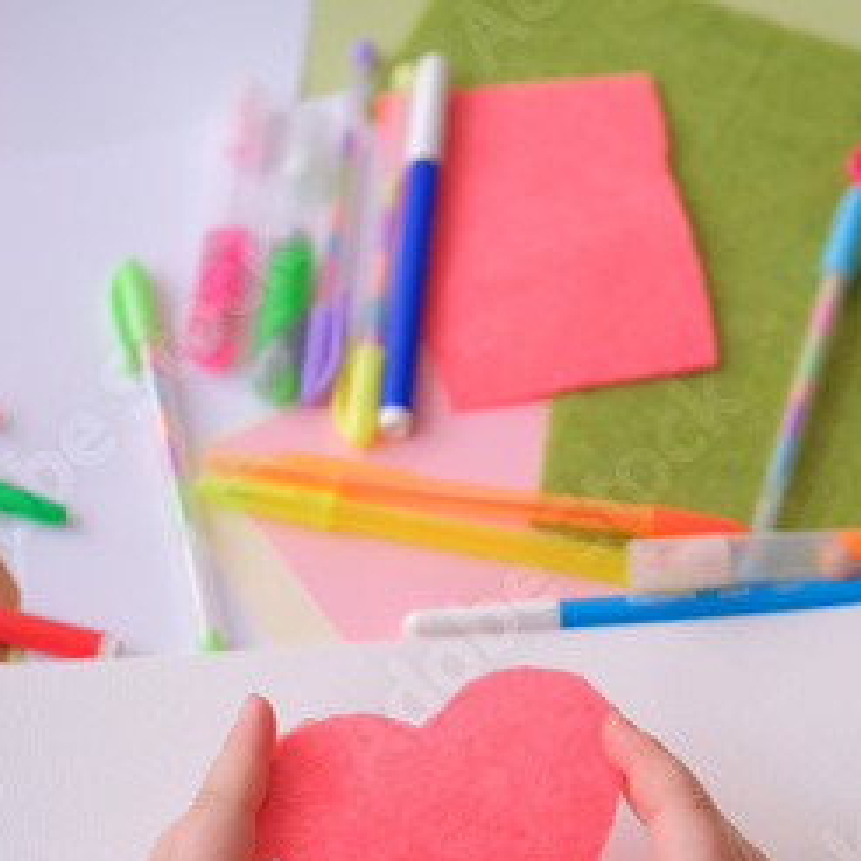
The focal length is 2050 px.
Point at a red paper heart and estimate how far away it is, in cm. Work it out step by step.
Pixel: (453, 813)
Edges: (260, 841), (621, 785)
Span in pixels = sqrt((621 - 260)^2 + (841 - 785)^2) = 365 px
Physical span: about 8.7 cm
Depth = focal length * physical span / span in pixels = 2050 * 8.7 / 365 = 48.9 cm
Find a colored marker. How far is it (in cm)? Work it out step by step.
Pixel: (467, 498)
Edges: (208, 456), (733, 533)
Span in pixels = sqrt((733 - 208)^2 + (533 - 456)^2) = 531 px
Physical span: about 14.8 cm
Depth = focal length * physical span / span in pixels = 2050 * 14.8 / 531 = 57.1 cm
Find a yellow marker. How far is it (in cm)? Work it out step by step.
Pixel: (414, 526)
Edges: (201, 484), (624, 568)
Span in pixels = sqrt((624 - 201)^2 + (568 - 484)^2) = 431 px
Physical span: about 11.9 cm
Depth = focal length * physical span / span in pixels = 2050 * 11.9 / 431 = 56.6 cm
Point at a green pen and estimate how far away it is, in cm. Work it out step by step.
Pixel: (292, 271)
Edges: (274, 404), (313, 110)
Span in pixels = sqrt((313 - 274)^2 + (404 - 110)^2) = 297 px
Physical span: about 8.5 cm
Depth = focal length * physical span / span in pixels = 2050 * 8.5 / 297 = 58.7 cm
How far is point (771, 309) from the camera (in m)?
0.60
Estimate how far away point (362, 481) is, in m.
0.57
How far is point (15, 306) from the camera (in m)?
0.58
